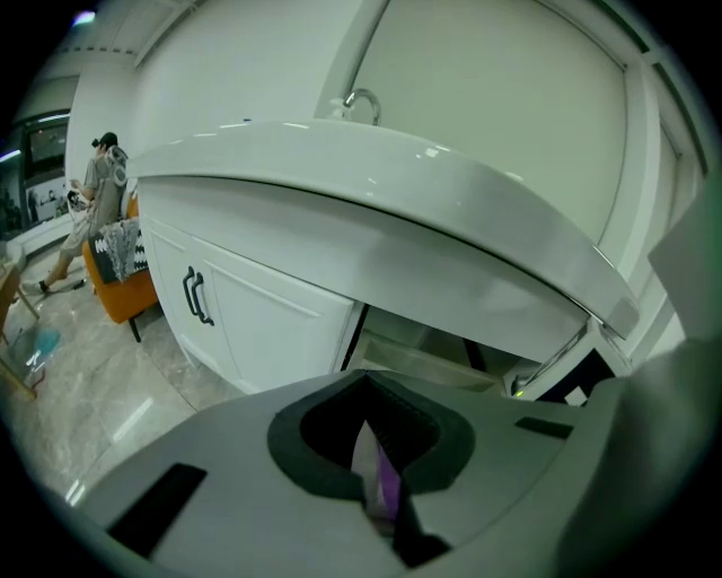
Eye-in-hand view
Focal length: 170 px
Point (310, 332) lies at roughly 21.6 cm from the camera.
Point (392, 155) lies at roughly 8.3 cm from the camera.
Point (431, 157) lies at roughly 7.9 cm from the camera.
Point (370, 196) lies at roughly 9.6 cm from the camera.
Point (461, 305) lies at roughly 15.1 cm from the camera.
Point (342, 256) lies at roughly 15.8 cm from the camera.
